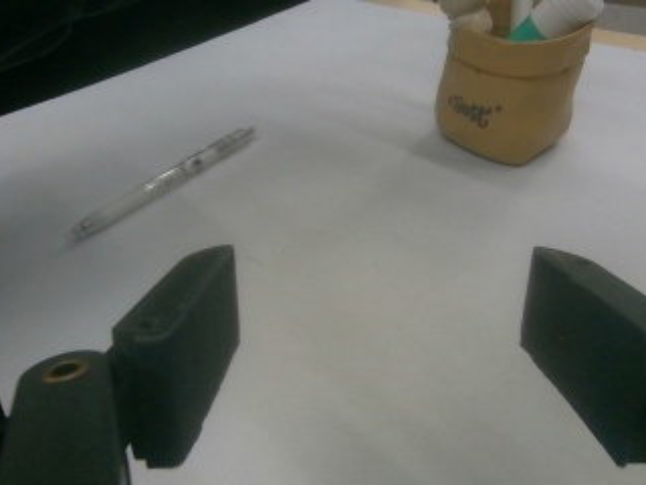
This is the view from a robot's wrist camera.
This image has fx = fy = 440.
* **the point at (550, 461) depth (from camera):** 14.8 cm.
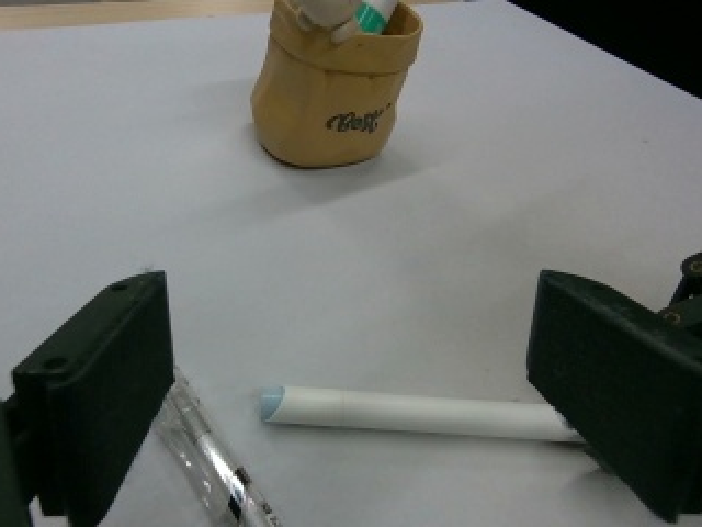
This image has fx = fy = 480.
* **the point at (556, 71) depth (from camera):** 47.8 cm.
